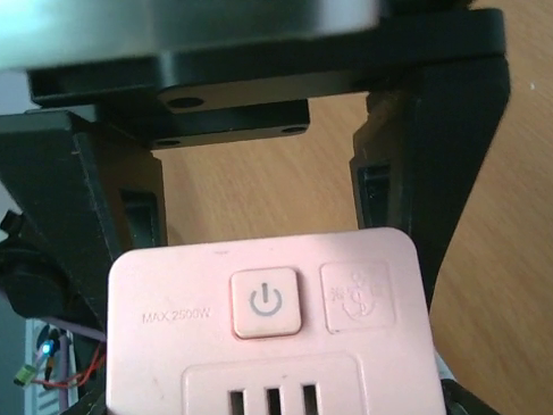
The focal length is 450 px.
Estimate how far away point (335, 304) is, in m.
0.082
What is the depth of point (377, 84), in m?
0.096
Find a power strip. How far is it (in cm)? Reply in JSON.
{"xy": [274, 390], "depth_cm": 7.8}
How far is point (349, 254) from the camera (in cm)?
8.5
